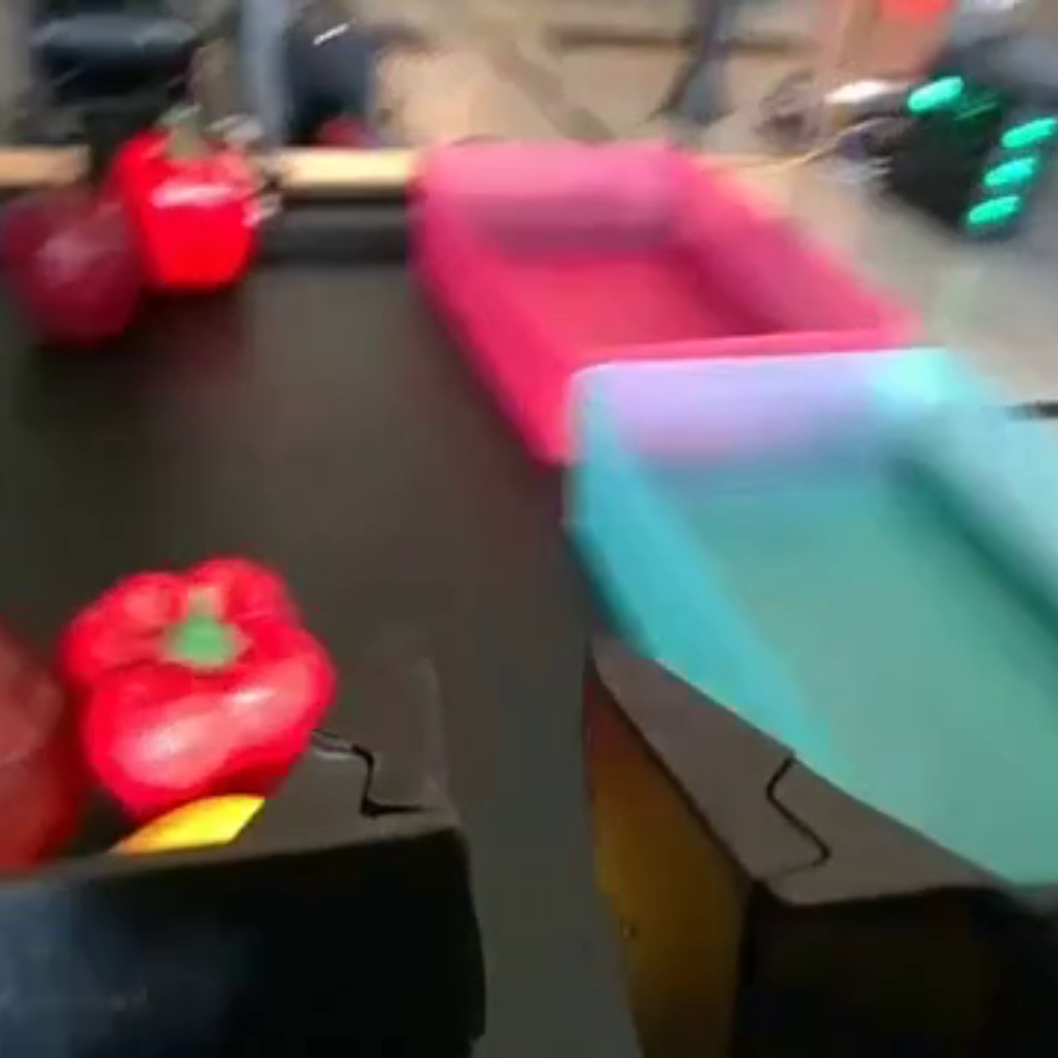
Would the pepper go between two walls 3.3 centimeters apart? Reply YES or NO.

NO

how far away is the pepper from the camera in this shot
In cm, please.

25

